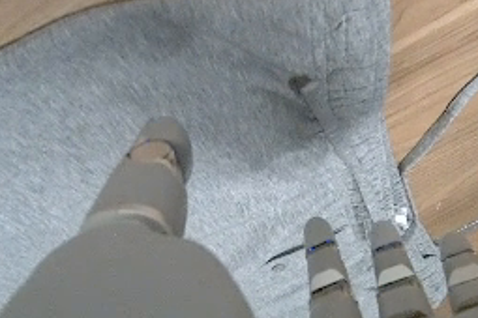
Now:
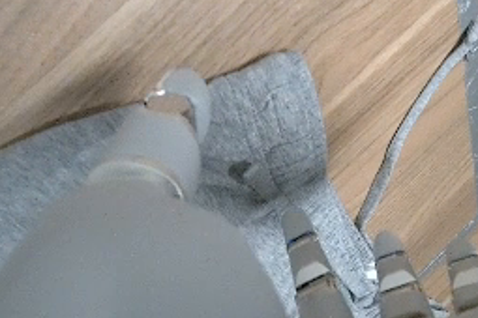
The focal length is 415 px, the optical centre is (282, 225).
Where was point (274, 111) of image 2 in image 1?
[345, 34]
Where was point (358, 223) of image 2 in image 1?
[402, 167]
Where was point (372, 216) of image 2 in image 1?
[417, 164]
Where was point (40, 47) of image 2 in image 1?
out of view
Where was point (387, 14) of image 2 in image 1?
out of view
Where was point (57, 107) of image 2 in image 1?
out of view
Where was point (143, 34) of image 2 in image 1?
out of view
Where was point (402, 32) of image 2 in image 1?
out of view
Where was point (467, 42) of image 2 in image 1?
out of view
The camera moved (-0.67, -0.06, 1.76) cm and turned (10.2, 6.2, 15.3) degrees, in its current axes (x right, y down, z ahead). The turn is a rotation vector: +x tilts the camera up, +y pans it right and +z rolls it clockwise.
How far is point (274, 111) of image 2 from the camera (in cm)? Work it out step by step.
In image 1: (345, 34)
Lens distortion: small, but non-square pixels can throw off triangulation
Depth ≈ 20.2 cm
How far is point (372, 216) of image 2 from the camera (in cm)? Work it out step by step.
In image 1: (417, 164)
Lens distortion: small, but non-square pixels can throw off triangulation
Depth ≈ 32.1 cm
